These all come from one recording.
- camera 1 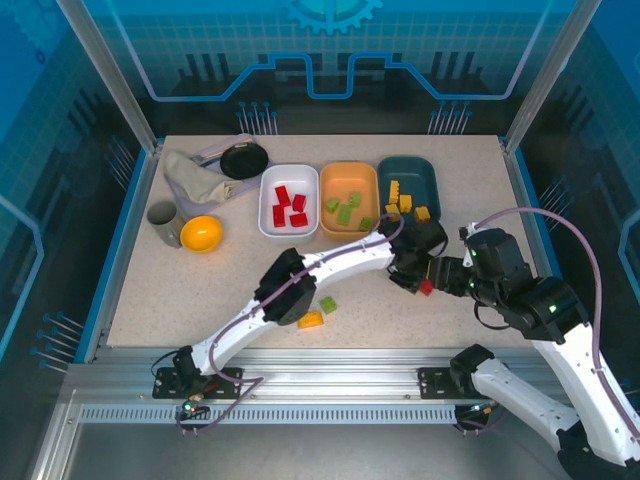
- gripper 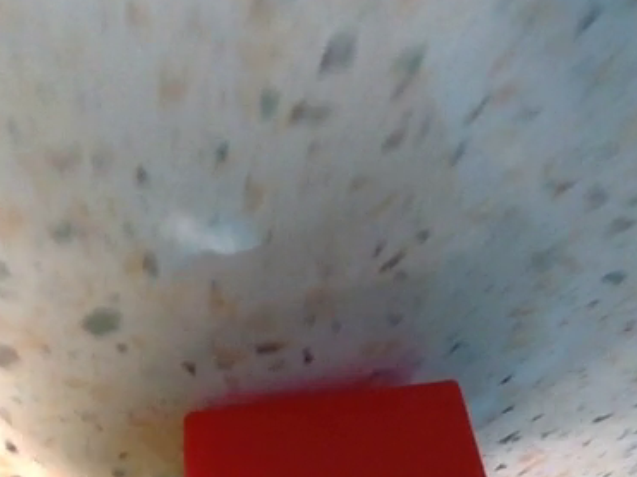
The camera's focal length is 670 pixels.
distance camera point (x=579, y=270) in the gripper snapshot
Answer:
0.077 m.
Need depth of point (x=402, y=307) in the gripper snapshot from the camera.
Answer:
0.074 m.
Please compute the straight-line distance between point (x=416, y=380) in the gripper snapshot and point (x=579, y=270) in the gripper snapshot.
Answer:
0.024 m.
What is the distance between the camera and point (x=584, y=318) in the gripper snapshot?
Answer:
0.084 m.
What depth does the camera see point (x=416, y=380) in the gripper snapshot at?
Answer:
0.084 m.
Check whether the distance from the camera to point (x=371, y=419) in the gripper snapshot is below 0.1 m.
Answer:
Yep.
